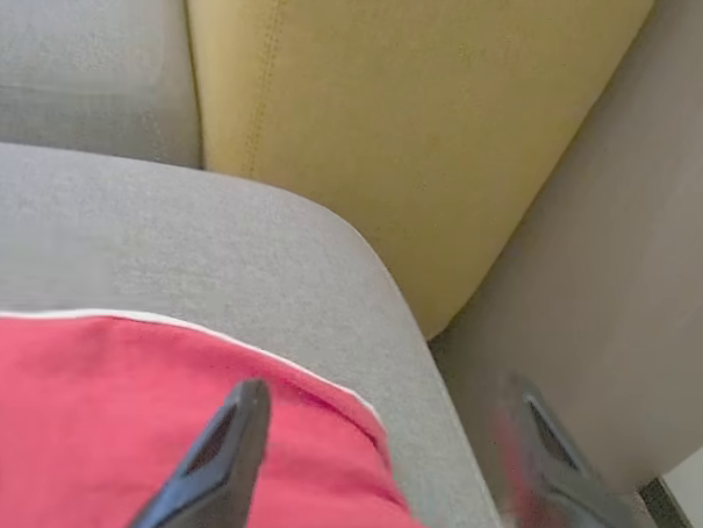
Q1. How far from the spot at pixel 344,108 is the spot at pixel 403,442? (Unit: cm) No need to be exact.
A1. Roughly 26 cm

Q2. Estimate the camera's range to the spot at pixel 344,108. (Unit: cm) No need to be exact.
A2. Roughly 44 cm

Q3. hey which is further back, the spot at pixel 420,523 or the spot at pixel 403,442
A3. The spot at pixel 403,442

